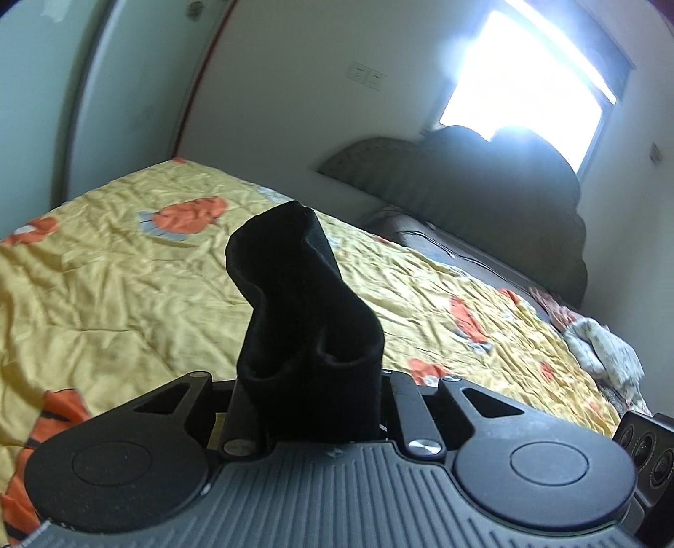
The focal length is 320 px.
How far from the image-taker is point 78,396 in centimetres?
17.4

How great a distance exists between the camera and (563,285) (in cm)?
175.3

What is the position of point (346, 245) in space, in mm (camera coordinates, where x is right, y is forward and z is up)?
(28, 694, 83)

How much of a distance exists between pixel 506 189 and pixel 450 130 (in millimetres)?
455

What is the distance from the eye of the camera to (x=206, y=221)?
49.5 cm

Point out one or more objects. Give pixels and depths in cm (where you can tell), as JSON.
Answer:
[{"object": "yellow bedspread", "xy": [126, 274], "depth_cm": 30.8}, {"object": "dark headboard", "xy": [505, 197], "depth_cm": 148.4}, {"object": "pants", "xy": [295, 303]}, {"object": "crumpled light cloth", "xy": [607, 350]}, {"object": "bright window", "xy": [527, 84]}]

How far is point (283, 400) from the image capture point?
0.218ft

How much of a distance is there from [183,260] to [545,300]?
5.265 ft

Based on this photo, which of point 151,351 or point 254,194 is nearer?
point 151,351

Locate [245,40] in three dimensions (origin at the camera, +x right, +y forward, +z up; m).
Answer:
(-0.416, 1.122, 1.149)

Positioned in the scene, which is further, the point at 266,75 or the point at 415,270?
the point at 266,75

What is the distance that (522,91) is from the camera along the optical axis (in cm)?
127.4

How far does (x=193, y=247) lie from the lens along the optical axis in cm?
41.4

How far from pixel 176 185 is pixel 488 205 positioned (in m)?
1.502

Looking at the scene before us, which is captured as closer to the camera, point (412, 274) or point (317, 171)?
point (412, 274)

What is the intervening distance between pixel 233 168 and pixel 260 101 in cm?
36.6

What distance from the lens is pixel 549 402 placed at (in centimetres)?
49.6

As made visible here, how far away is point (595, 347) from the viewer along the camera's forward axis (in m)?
0.859
